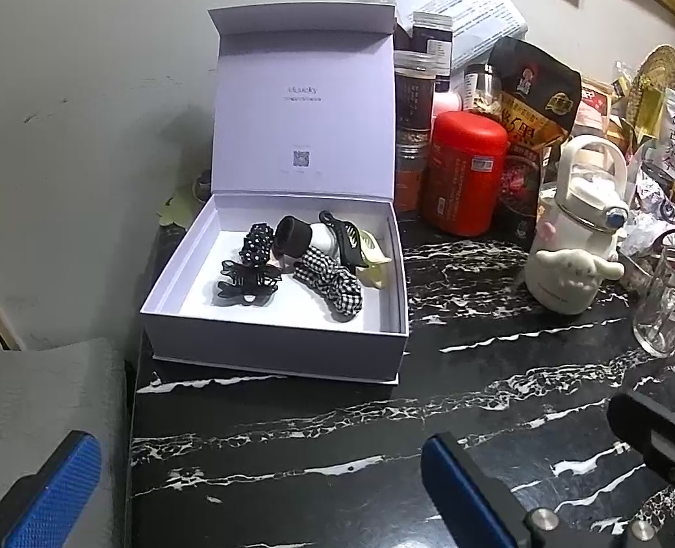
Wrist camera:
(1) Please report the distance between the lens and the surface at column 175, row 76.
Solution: 51.3 cm.
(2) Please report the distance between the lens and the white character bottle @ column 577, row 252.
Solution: 35.3 cm.
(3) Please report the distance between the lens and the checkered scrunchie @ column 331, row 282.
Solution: 39.6 cm.
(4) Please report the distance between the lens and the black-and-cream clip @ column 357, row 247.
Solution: 42.3 cm.
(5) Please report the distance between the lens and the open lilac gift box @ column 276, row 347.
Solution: 31.3 cm.
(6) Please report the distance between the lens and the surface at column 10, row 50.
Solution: 38.8 cm.
